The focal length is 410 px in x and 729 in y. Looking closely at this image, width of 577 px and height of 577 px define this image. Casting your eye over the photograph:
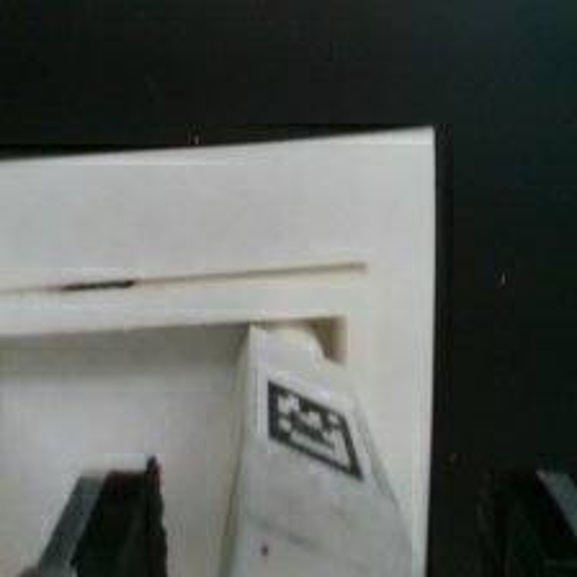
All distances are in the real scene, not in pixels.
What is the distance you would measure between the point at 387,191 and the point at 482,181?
0.05 meters

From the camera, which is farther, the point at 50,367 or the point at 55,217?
the point at 50,367

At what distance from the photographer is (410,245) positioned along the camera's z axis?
0.12 m

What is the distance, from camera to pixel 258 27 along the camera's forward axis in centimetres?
14.1

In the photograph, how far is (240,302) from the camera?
0.12 m

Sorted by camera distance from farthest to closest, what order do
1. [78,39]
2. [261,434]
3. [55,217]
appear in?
[78,39]
[55,217]
[261,434]

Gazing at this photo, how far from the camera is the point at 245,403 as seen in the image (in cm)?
9.4

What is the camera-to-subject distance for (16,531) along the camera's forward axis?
0.15 m

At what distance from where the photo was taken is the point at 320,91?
145 millimetres

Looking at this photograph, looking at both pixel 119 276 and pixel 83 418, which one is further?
pixel 83 418

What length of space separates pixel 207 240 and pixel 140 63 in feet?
0.16

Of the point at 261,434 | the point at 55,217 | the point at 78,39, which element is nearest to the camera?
the point at 261,434

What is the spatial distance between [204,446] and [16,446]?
0.215 feet

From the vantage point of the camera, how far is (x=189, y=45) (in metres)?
0.14

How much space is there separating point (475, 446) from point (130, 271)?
0.13 m

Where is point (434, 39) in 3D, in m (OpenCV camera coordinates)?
(0.051, -0.049, 0.147)

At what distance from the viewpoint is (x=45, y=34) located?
0.14 metres

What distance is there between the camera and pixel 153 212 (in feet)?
0.38

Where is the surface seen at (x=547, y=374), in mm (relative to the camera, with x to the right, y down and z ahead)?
(102, 20, 163)

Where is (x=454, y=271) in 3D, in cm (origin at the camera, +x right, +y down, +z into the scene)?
(6.2, -0.3, 15.6)

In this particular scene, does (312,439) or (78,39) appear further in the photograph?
(78,39)

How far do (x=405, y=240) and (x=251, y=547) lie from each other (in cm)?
7.6
